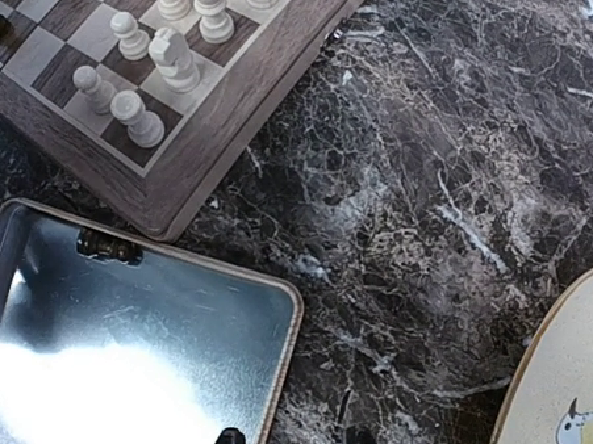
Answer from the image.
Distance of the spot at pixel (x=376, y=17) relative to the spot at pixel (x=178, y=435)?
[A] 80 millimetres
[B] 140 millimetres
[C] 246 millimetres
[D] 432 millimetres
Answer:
C
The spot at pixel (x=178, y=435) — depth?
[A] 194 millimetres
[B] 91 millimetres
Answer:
A
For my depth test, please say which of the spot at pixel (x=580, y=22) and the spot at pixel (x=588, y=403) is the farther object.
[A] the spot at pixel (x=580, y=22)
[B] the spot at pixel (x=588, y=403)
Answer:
A
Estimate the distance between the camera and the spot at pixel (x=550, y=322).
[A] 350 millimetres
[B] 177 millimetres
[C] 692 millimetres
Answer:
B
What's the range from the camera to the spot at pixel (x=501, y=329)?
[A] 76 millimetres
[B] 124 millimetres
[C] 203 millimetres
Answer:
C
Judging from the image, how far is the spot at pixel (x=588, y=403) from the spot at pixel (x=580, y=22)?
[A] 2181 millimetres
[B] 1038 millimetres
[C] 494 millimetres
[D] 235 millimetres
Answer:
D
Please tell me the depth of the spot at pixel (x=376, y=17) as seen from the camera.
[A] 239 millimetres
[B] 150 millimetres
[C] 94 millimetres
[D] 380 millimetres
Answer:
A
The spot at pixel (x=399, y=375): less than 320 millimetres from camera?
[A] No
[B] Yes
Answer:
B
